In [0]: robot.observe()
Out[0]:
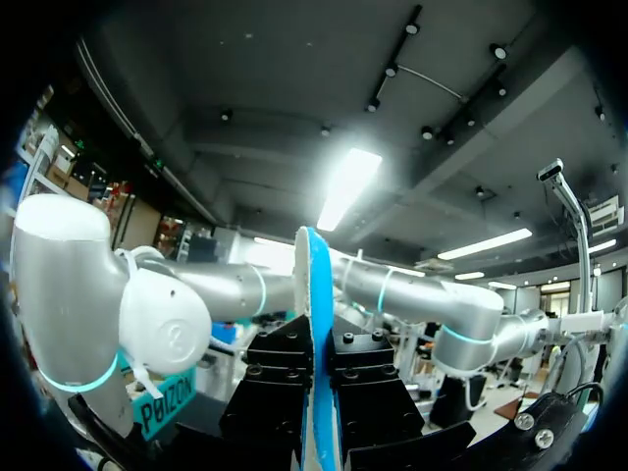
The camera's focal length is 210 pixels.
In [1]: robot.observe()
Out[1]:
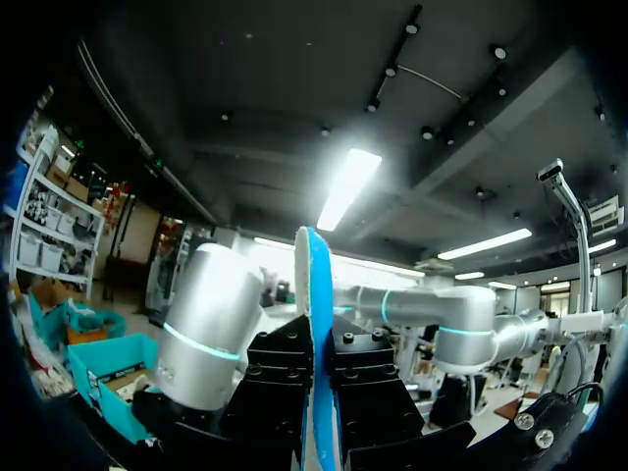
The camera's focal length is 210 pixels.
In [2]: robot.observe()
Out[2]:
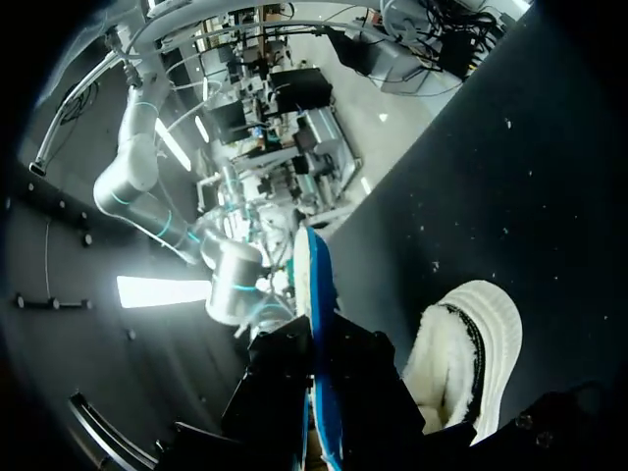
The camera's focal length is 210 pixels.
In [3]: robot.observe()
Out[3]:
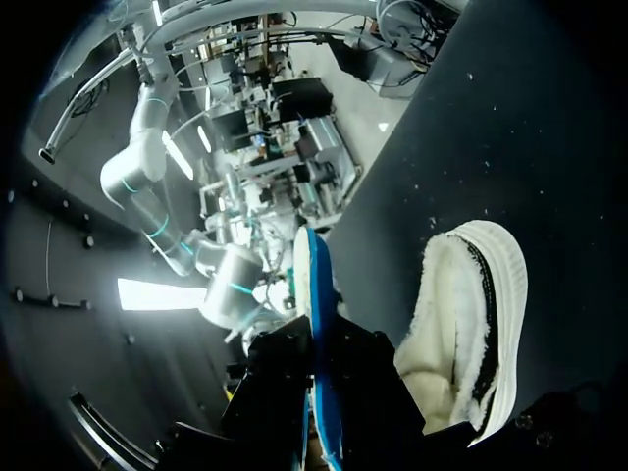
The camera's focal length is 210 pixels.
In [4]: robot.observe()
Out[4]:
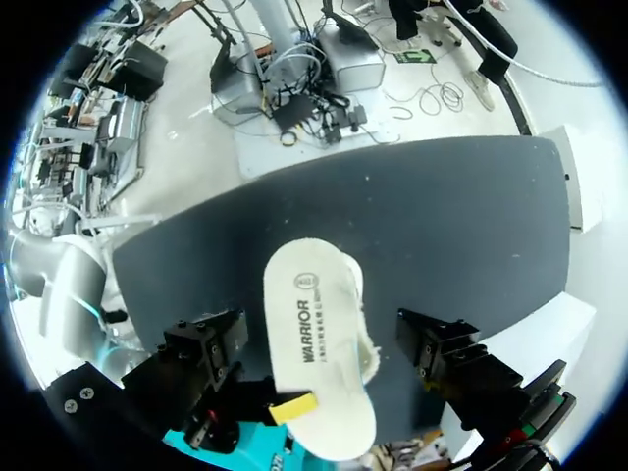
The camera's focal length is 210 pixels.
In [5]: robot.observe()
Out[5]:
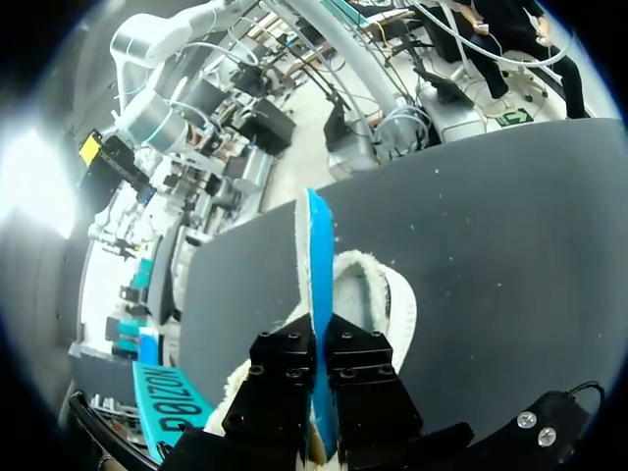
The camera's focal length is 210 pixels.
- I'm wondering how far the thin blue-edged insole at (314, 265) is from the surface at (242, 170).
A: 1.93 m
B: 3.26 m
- A
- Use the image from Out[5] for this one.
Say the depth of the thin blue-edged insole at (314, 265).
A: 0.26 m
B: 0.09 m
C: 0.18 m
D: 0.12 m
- B
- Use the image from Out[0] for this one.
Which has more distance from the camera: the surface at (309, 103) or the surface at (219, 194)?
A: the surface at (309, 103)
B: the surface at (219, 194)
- B
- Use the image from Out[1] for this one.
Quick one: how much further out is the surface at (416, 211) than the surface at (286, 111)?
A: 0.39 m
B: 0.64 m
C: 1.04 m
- C
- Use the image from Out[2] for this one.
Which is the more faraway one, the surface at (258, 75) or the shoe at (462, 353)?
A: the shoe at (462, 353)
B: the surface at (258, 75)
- B
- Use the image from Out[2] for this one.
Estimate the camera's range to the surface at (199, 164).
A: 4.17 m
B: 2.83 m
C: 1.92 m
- A
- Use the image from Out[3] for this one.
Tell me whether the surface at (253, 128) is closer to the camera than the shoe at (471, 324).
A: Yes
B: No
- B
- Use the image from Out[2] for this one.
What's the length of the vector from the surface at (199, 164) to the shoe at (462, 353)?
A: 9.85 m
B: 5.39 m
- B
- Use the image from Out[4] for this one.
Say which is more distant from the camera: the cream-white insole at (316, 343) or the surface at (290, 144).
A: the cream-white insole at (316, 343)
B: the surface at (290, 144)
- B
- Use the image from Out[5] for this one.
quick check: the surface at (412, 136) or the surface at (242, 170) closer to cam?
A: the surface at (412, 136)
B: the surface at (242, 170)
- A
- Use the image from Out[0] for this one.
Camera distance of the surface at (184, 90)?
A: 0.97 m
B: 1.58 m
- B
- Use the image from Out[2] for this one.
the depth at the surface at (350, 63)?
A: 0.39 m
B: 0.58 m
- B
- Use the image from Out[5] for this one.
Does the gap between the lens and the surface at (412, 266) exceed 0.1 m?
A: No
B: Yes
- B
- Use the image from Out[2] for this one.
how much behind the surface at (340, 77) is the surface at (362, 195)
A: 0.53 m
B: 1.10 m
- A
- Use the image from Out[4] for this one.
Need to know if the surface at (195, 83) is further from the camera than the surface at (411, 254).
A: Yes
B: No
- A
